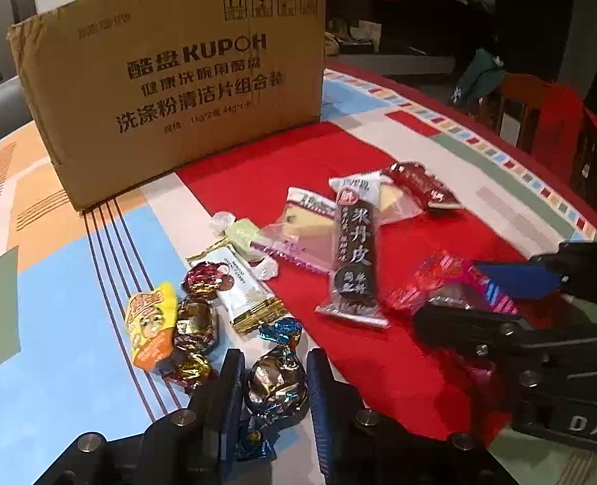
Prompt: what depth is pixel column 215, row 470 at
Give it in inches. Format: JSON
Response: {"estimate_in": 2.3}

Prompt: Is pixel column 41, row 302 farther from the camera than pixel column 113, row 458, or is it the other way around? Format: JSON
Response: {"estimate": "pixel column 41, row 302"}

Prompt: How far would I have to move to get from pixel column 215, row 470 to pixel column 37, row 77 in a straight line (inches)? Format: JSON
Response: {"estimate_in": 8.3}

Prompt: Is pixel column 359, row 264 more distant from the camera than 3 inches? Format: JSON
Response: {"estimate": true}

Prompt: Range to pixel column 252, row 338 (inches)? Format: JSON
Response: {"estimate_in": 5.4}

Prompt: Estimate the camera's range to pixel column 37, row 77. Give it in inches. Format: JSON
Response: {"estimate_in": 4.7}

